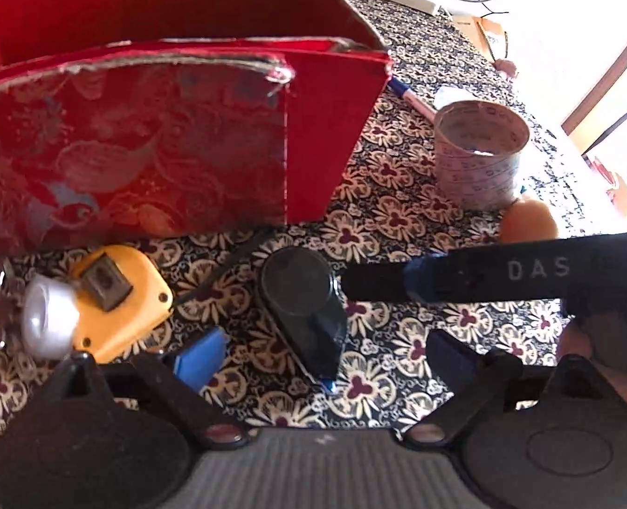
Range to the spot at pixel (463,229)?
266 mm
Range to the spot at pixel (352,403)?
180 mm
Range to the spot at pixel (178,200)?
172 mm
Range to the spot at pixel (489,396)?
69 mm
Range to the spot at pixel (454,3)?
628 mm
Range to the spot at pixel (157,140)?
133 mm
